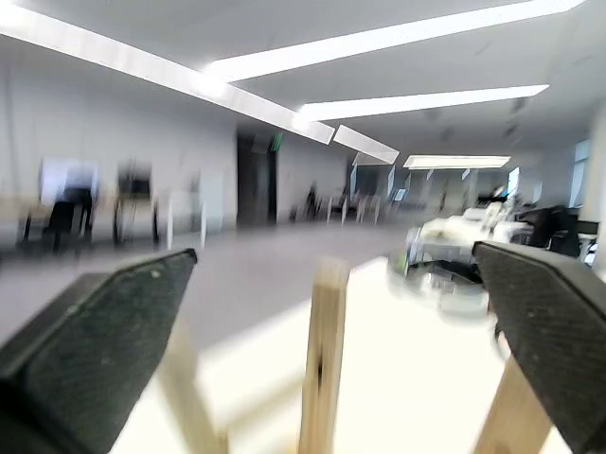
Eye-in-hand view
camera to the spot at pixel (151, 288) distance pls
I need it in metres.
0.071 m.

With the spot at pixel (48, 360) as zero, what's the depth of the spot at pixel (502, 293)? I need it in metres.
0.034 m.

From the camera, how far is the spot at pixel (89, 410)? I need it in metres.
0.053 m.

